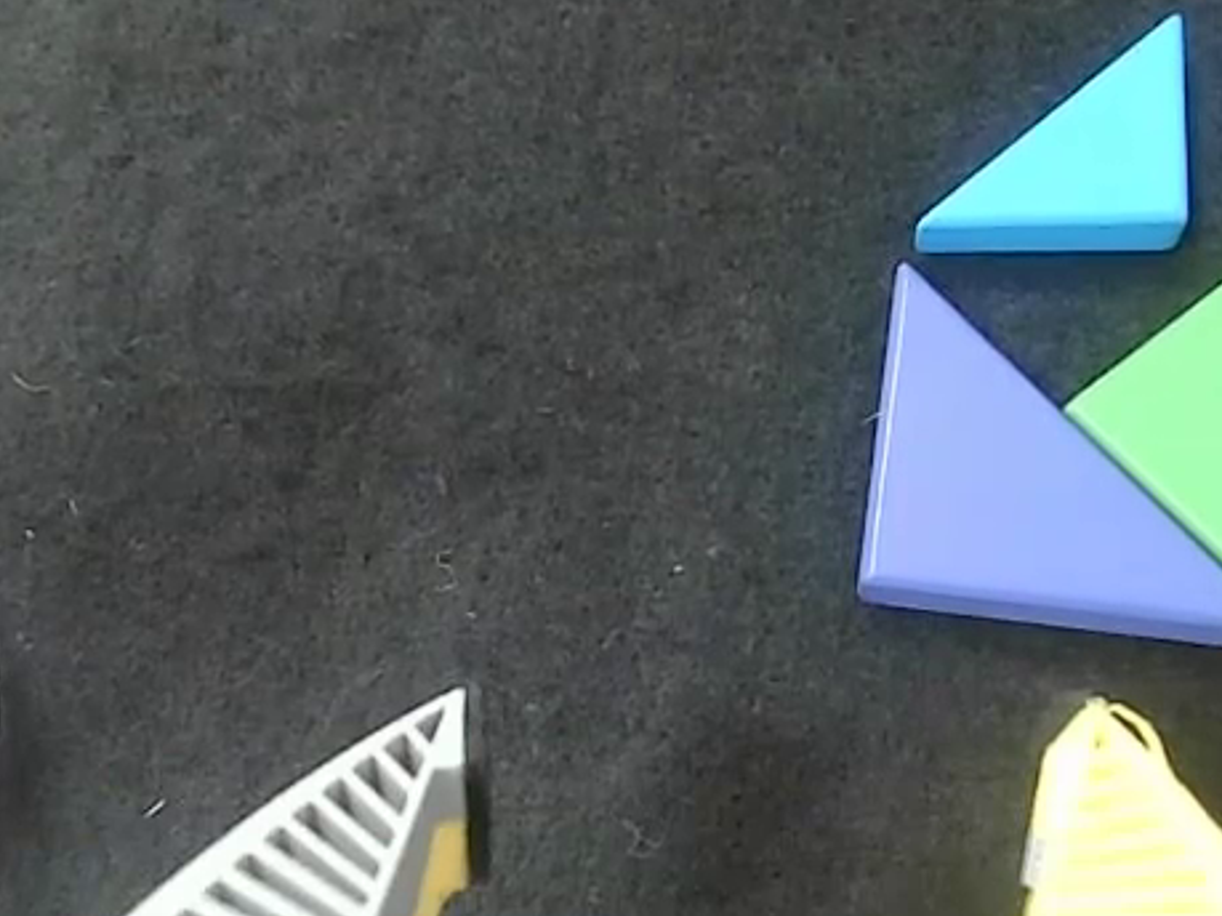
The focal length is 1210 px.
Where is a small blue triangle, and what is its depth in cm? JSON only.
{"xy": [1095, 182], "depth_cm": 16.1}
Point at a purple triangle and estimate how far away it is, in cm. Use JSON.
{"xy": [1002, 517], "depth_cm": 14.7}
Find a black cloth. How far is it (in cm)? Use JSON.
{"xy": [344, 296], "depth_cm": 19.1}
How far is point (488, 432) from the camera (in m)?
0.177
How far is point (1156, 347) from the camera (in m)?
0.150
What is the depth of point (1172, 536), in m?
0.142
